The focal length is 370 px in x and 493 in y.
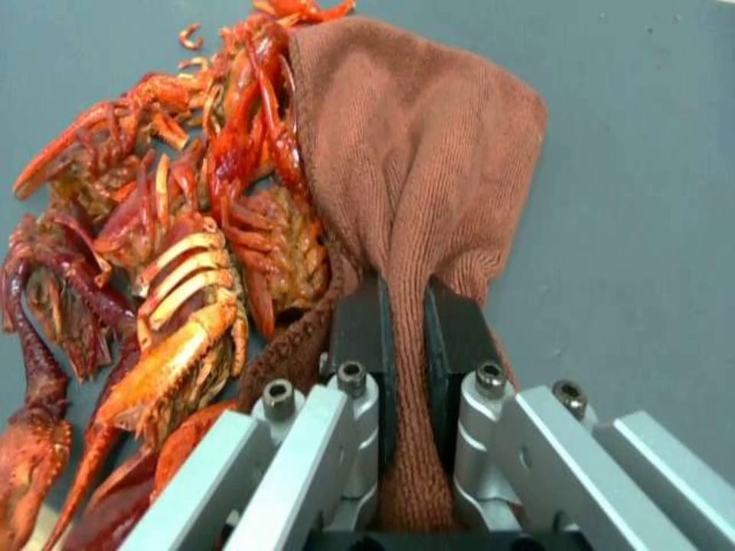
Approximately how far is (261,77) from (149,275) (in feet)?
0.25

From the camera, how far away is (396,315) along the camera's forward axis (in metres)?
0.12

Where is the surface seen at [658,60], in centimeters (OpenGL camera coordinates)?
(18.5, 10.4, -23.7)

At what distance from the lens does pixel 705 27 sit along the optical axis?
0.863 ft

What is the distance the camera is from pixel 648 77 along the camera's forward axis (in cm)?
22.5

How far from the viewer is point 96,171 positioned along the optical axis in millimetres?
171

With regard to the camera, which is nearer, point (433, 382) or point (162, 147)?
point (433, 382)

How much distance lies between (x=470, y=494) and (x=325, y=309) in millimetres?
64

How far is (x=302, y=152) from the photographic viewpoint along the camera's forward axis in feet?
0.48

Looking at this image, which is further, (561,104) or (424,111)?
(561,104)

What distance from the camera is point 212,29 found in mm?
245

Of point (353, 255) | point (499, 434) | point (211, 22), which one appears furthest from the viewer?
point (211, 22)

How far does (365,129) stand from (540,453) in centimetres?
10.7

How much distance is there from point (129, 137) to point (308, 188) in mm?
97

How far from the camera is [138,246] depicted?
0.456 ft

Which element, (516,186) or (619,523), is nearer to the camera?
(619,523)

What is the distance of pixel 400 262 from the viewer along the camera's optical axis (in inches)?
4.82

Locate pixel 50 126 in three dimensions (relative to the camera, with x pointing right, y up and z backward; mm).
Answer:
(-163, 58, -189)

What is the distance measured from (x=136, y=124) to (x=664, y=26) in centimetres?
34.4

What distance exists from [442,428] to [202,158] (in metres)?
0.13

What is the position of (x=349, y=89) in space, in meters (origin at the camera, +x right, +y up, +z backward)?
(-0.008, 0.058, -0.152)

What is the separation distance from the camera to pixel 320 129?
0.15 m

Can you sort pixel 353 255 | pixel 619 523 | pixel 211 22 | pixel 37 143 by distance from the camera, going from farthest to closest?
pixel 211 22 → pixel 37 143 → pixel 353 255 → pixel 619 523
